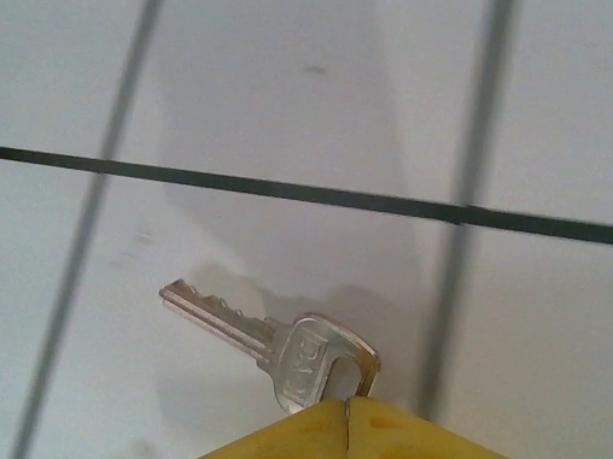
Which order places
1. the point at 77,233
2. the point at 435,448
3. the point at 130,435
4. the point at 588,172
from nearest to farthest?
the point at 435,448 → the point at 588,172 → the point at 130,435 → the point at 77,233

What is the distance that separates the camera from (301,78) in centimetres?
12.1

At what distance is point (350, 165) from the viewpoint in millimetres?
110

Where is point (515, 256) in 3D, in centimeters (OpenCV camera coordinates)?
(4.1, 0.5, 9.1)

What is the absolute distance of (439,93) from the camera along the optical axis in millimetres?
106

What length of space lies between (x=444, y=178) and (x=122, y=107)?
9.5 centimetres

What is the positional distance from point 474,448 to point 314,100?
85 mm

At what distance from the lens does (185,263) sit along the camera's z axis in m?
0.12

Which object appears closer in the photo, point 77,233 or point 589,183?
point 589,183

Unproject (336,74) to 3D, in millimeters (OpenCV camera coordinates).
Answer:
(7, -38, 117)

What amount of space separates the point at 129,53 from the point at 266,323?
0.303 ft

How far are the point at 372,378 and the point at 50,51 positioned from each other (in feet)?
0.47

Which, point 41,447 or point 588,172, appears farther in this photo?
point 41,447

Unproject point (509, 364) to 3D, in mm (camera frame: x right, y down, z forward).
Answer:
(39, 26, 87)

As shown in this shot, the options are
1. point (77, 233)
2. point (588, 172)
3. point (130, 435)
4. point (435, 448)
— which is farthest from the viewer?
point (77, 233)

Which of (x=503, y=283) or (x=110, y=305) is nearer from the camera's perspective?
(x=503, y=283)

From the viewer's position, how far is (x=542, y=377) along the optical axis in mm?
84

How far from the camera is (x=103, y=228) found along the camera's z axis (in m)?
0.13

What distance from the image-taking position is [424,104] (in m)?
0.11

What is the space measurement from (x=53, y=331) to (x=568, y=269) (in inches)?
5.03

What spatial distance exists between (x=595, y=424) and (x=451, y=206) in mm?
49

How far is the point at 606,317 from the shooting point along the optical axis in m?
0.08

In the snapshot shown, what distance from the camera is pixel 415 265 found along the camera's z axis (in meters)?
0.10
